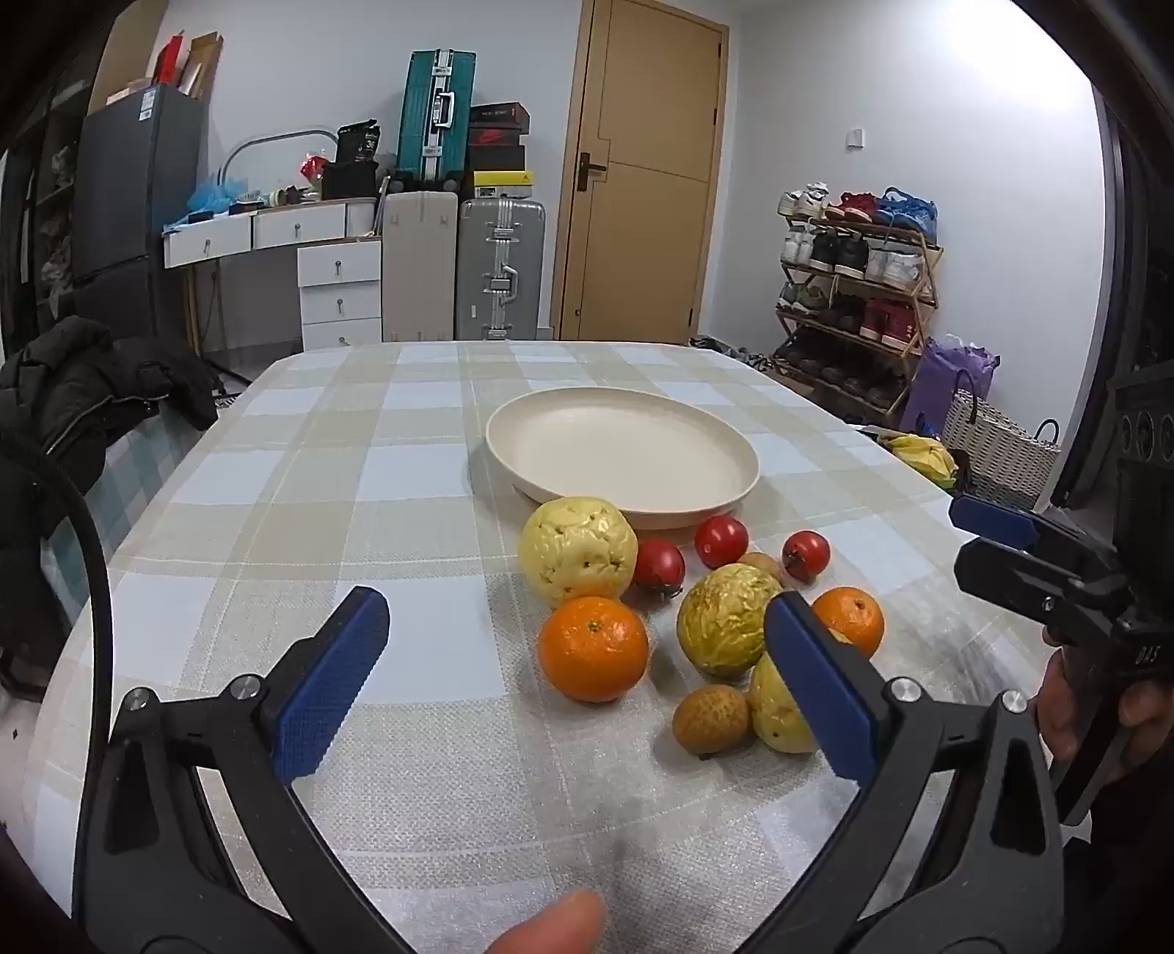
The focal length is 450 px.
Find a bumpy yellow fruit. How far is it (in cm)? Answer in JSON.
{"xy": [577, 548], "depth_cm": 20.8}
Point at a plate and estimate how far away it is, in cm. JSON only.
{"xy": [654, 455], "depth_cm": 41.4}
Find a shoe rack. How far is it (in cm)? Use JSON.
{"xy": [923, 296], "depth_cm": 138.3}
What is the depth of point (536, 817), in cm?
13.4
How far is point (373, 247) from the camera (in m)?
1.809
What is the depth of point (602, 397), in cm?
48.3
